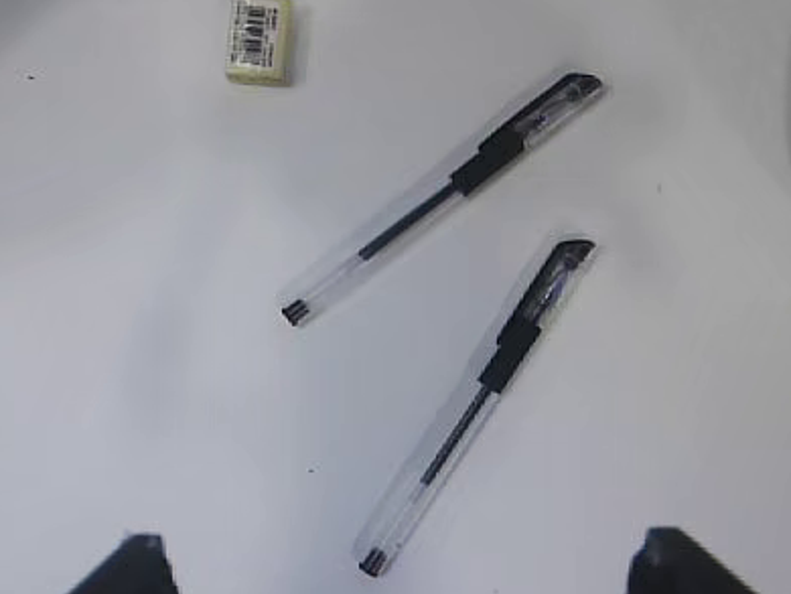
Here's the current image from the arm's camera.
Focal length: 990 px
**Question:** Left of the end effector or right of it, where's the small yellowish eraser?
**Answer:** Left!

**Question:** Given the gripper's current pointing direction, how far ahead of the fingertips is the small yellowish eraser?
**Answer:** 11.8 inches in the pointing direction.

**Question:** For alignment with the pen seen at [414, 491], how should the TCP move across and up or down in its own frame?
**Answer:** To center the pen seen at [414, 491] on the tool axis, the gripper moves 0.4 inches right and 5.1 inches down.

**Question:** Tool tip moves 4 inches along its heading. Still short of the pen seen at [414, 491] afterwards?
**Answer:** yes

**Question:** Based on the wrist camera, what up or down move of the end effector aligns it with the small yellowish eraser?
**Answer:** The small yellowish eraser is 1.2 inches up.

